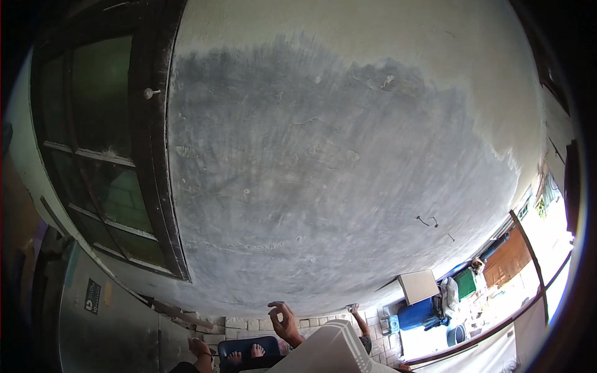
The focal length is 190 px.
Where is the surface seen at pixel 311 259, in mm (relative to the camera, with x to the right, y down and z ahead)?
(92, 276, 708)

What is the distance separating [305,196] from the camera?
47.7 cm

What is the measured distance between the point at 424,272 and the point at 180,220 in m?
1.67

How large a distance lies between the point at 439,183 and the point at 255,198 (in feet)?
1.91

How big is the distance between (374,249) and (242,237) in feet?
1.72

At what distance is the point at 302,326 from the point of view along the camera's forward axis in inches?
62.75

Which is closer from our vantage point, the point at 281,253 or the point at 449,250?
the point at 281,253

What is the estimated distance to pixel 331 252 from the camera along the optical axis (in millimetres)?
687

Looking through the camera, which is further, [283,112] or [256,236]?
[256,236]

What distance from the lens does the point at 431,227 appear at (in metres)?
0.65

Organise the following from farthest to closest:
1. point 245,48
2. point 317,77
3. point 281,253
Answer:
point 281,253 > point 317,77 > point 245,48

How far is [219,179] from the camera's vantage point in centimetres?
42.4

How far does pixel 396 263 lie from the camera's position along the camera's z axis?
87.9cm

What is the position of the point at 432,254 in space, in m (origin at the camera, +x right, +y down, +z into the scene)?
(0.925, 0.420, 0.905)

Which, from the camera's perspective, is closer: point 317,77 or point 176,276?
point 317,77

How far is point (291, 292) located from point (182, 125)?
1.01 meters

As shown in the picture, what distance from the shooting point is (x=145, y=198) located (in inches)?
18.07

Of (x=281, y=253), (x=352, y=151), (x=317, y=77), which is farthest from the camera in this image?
(x=281, y=253)

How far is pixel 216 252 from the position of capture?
641 millimetres

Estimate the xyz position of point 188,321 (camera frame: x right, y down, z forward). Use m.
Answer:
(-0.895, 1.203, 1.243)

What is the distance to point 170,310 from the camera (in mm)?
1215

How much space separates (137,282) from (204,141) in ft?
4.66

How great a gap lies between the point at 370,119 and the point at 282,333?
58.1cm
